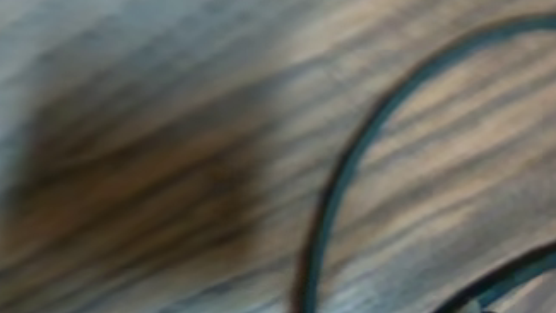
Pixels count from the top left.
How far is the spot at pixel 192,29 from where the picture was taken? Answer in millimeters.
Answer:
108 millimeters from the camera.
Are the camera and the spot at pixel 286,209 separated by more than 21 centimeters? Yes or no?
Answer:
no
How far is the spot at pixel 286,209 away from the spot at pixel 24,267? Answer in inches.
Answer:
Close to 2.1 inches.
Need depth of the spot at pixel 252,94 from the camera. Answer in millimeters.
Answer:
It's roughly 113 millimeters from the lens.
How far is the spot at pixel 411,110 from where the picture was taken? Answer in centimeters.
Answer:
About 12.3 centimeters.
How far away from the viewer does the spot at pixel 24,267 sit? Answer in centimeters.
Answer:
It's roughly 10.6 centimeters from the lens.
